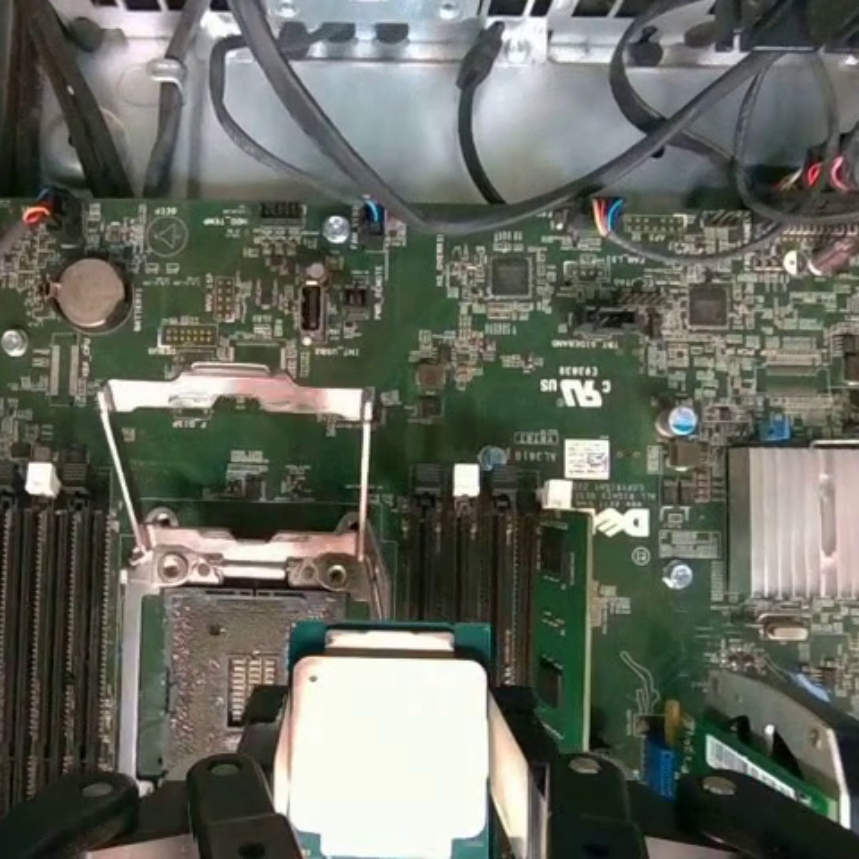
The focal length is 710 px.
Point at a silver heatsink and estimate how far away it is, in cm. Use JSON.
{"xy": [818, 514], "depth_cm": 19.2}
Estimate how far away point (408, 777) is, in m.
0.15
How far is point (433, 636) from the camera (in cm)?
15.8
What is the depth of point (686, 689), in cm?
20.1
